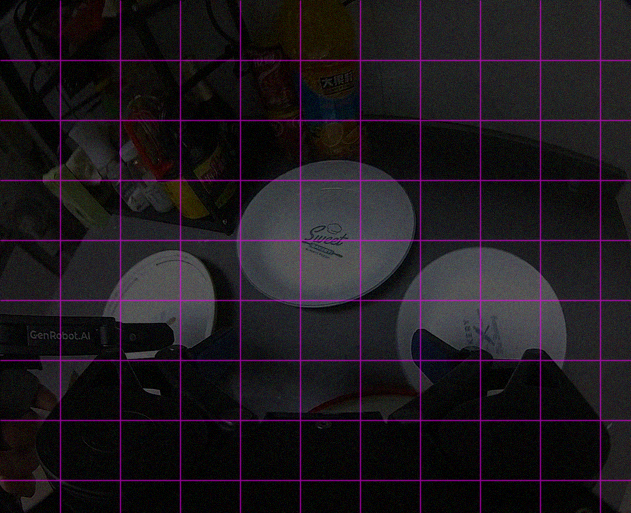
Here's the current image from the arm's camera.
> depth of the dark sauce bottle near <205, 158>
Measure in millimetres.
316 millimetres
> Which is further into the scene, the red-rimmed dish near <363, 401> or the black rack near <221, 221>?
the black rack
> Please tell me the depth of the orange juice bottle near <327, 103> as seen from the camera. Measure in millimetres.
291 millimetres
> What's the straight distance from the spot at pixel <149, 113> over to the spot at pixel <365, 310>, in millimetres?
316 millimetres
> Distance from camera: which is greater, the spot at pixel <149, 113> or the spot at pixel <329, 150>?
the spot at pixel <329, 150>
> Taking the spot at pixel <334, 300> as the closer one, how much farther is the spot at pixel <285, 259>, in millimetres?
64 millimetres
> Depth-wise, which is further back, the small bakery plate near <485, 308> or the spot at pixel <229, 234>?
the spot at pixel <229, 234>
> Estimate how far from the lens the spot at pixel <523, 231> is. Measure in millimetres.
292 millimetres
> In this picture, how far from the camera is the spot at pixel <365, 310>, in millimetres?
285 millimetres
